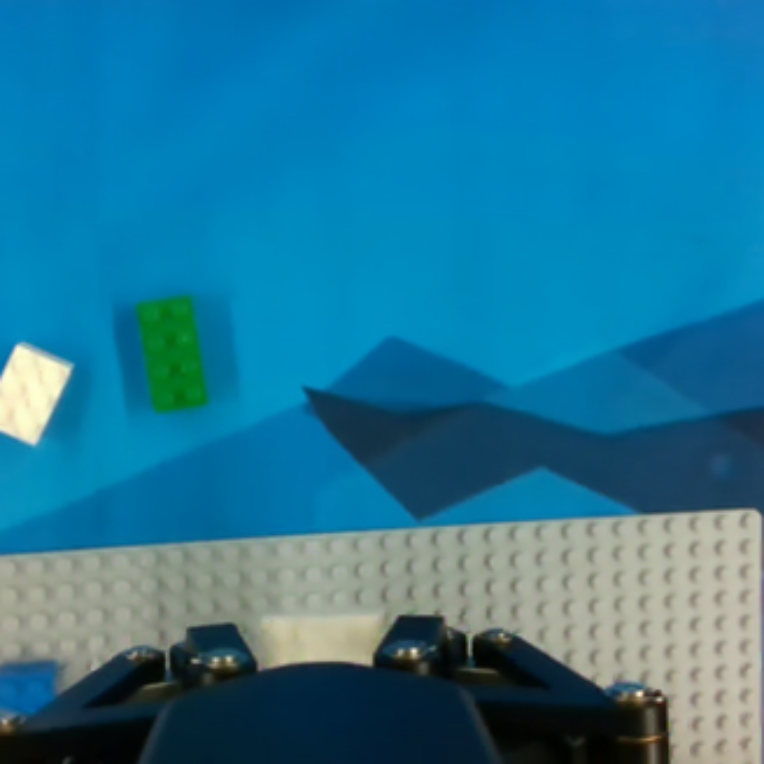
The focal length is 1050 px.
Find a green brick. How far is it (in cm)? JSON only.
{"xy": [168, 324], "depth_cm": 29.6}
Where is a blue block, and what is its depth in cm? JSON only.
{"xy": [24, 678], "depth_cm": 29.8}
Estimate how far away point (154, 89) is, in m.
0.299
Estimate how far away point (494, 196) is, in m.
0.310
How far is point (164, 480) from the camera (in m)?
0.309
